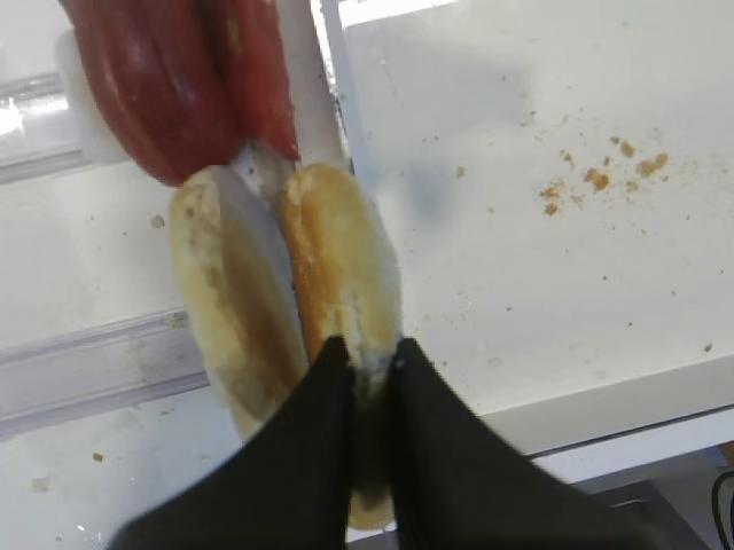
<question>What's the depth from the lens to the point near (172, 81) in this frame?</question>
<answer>16.6 cm</answer>
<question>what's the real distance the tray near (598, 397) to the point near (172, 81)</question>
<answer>22.2 cm</answer>
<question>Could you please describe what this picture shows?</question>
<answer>A dark gripper reaches over golden-brown pieces of bread beside some smooth red items, on a white surface scattered with crumbs.</answer>
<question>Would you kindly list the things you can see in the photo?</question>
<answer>I can see pieces of bread, red items, clear plastic strips, crumbs, a white surface and dark gripper fingers.</answer>
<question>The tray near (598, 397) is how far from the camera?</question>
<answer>26.0 cm</answer>
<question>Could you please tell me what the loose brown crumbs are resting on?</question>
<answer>The crumbs are on the white surface.</answer>
